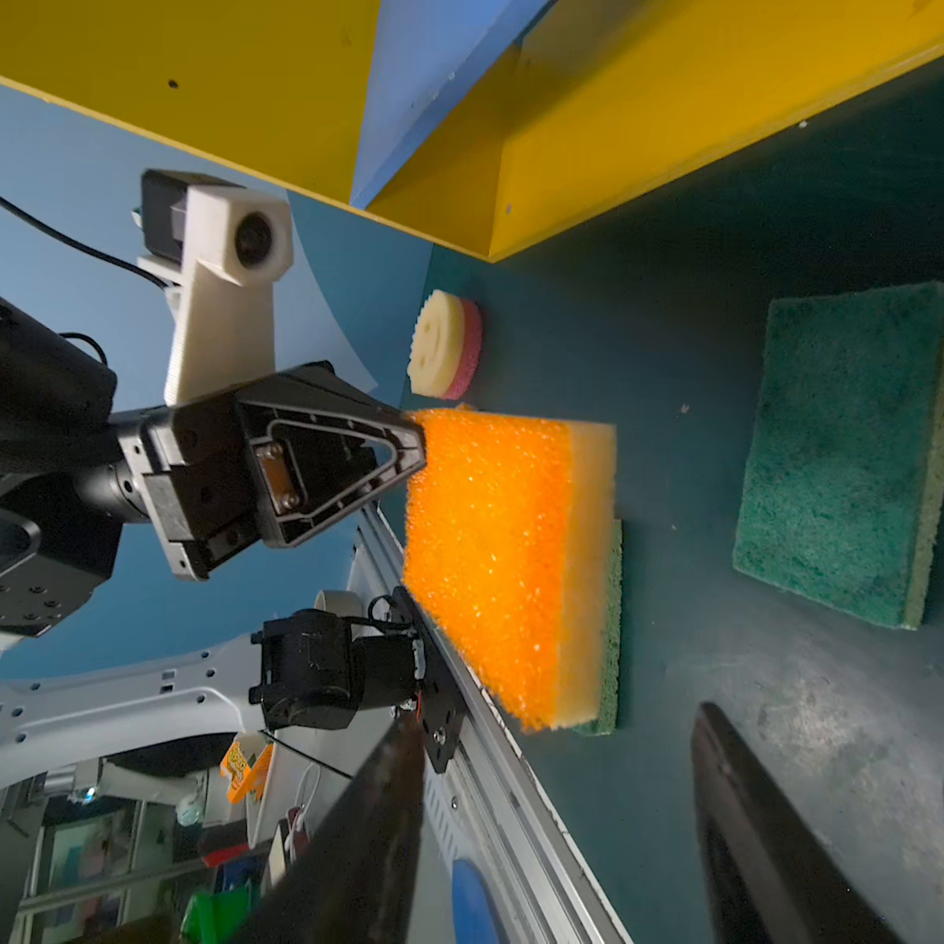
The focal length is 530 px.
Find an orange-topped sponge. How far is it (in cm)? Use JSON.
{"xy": [513, 489], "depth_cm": 13.5}
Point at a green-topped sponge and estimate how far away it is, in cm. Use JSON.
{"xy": [864, 355], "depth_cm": 20.2}
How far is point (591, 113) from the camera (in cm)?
39.7
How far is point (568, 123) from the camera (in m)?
0.425
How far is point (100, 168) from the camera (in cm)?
56.3
